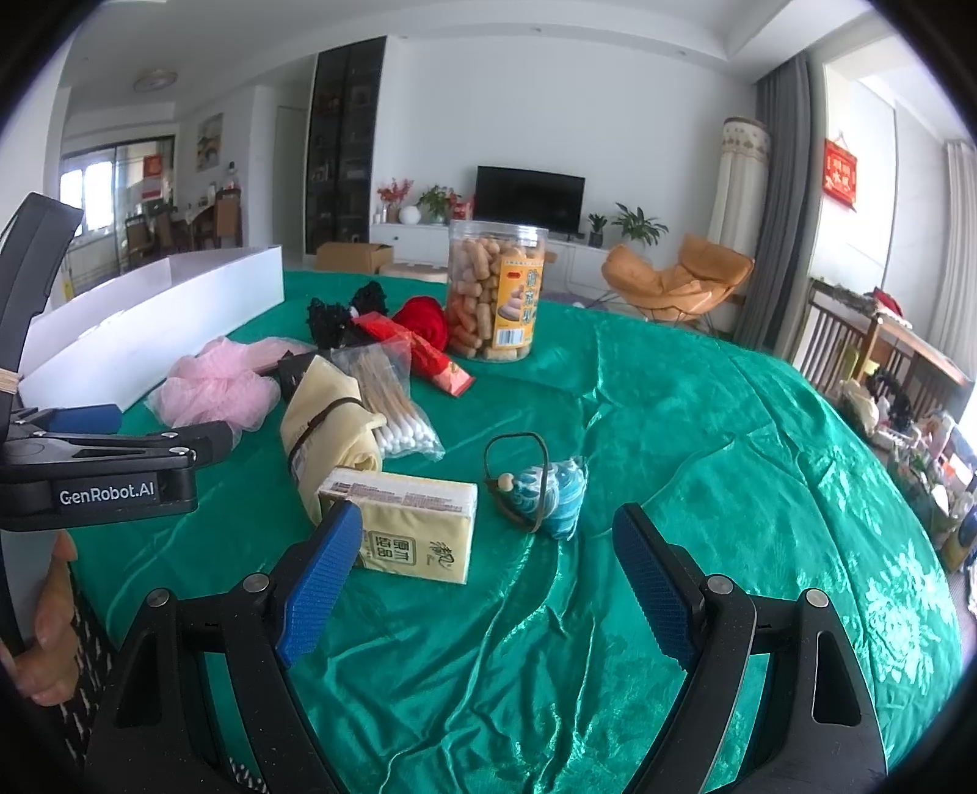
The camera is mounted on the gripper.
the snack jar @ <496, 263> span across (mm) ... 98
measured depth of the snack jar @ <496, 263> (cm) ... 35.7
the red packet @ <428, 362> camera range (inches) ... 13.6
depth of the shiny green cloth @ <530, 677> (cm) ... 13.6
